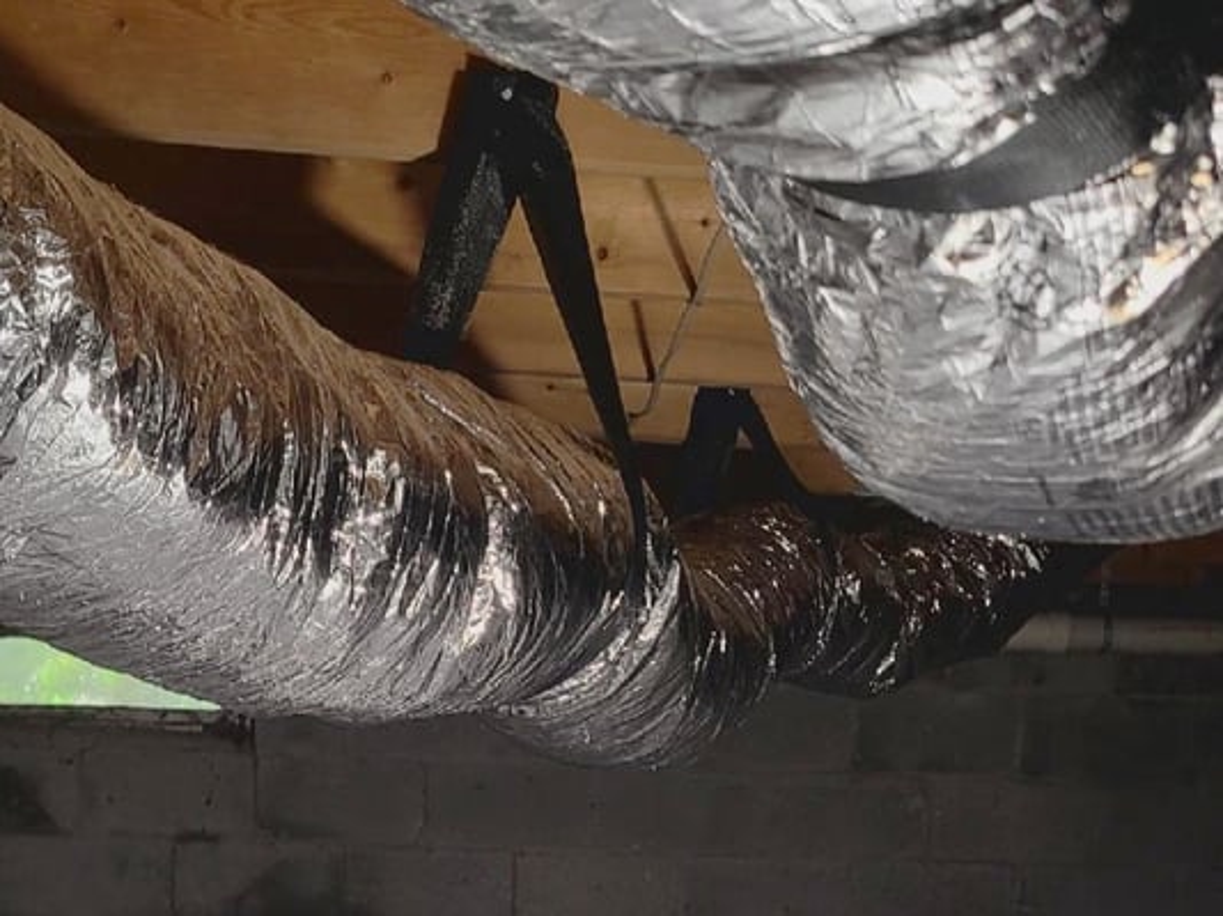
<question>What distance separates the thin wire at [680, 327] from the camera?</question>
<answer>roughly 16.6 feet</answer>
